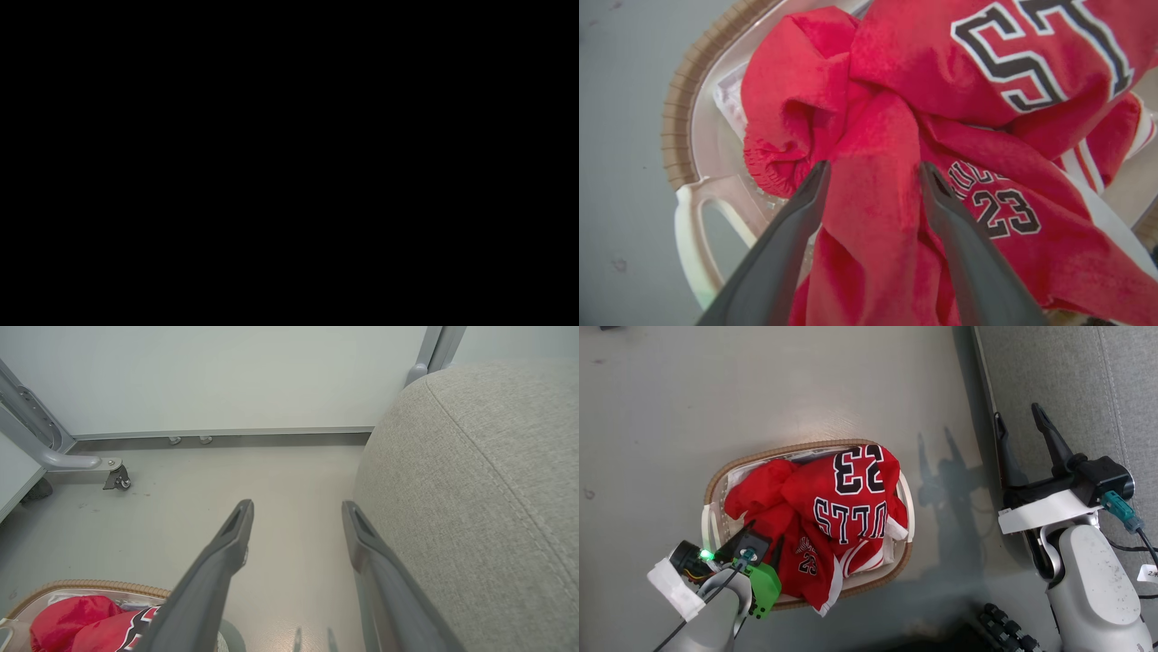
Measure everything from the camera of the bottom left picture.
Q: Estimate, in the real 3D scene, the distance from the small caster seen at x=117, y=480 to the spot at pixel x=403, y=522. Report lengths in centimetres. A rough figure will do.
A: 65
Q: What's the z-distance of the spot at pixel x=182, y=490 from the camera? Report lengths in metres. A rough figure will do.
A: 0.58
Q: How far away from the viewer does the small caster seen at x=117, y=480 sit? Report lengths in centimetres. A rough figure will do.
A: 56
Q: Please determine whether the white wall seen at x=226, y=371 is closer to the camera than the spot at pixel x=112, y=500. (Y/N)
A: Y
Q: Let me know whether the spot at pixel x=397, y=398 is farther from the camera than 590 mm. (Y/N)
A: N
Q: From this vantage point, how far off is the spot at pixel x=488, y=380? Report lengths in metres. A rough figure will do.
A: 0.20
